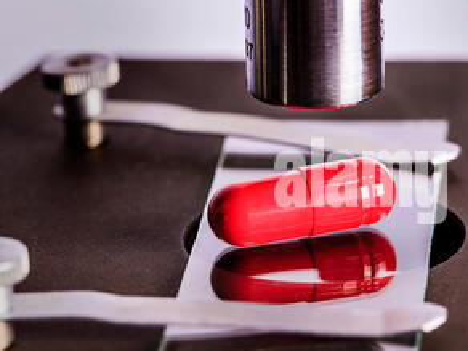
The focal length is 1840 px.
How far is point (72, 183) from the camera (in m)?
0.229
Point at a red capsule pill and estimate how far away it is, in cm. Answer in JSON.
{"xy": [303, 202], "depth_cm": 20.8}
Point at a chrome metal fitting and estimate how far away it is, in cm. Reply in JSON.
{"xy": [82, 93], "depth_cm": 24.1}
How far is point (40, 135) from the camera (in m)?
0.244
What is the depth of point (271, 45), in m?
0.196
